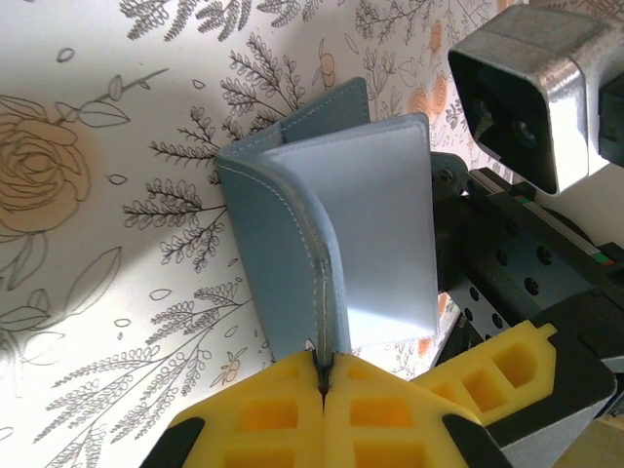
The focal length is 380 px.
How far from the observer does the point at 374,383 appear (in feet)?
0.243

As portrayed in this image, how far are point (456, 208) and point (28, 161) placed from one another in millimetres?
149

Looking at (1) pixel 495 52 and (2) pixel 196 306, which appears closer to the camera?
(1) pixel 495 52

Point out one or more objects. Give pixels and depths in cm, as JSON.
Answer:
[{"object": "card holder", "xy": [370, 234], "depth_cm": 14.3}]

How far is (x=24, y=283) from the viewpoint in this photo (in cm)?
8.6

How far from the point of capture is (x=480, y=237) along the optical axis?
0.517 feet

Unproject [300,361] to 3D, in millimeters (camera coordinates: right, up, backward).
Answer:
(-3, -28, -85)

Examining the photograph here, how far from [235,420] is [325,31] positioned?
0.149 metres

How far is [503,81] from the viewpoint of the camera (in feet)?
0.322

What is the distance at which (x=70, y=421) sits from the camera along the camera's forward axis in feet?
0.329

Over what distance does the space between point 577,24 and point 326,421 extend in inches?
4.07

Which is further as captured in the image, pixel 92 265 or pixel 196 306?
pixel 196 306

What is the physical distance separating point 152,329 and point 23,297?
0.037m

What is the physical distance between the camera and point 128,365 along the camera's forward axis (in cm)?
11.1

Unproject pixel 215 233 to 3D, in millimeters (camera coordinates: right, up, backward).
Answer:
(-34, 0, -129)

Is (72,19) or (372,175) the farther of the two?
(372,175)

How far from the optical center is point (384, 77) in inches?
8.05

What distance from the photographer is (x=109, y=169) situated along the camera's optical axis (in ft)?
0.318
